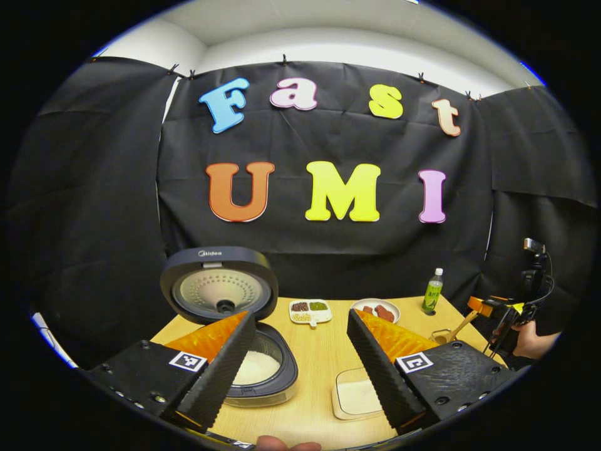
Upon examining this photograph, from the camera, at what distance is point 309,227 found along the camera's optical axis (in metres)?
0.848

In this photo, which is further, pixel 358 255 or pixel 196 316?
pixel 358 255

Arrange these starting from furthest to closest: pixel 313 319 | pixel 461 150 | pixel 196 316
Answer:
1. pixel 461 150
2. pixel 313 319
3. pixel 196 316

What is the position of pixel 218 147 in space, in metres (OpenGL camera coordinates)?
(-0.375, 0.403, -0.795)

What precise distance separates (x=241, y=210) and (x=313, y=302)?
0.530m

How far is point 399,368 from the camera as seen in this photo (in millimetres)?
58

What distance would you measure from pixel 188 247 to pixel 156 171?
1.493 ft

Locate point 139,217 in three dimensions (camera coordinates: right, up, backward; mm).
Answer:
(-729, 44, -689)

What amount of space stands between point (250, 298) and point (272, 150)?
2.259 feet

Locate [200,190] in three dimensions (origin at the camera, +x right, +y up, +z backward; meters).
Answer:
(-0.458, 0.184, -0.822)

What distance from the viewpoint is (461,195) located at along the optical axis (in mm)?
723

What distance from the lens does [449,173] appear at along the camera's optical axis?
727mm

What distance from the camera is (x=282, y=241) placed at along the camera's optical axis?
858 mm

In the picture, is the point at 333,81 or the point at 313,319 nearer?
the point at 313,319

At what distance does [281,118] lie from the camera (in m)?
0.771

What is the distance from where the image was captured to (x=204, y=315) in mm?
341

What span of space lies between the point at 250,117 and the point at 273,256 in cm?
72.6

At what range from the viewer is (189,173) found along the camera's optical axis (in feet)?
2.635

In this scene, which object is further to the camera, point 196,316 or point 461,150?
point 461,150

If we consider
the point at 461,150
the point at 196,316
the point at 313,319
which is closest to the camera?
the point at 196,316

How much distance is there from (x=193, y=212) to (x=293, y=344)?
74.9 cm

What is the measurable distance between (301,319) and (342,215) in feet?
1.635

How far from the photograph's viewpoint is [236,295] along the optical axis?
36.2cm
